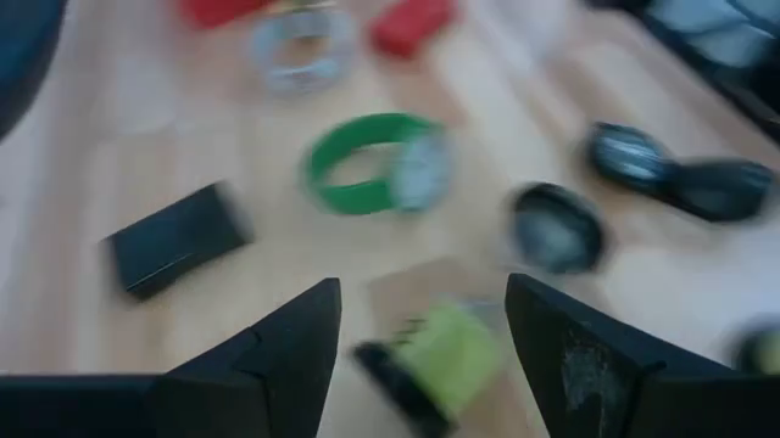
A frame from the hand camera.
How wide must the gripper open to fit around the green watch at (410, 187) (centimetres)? About 7.3 centimetres
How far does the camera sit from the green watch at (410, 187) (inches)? About 7.1 inches
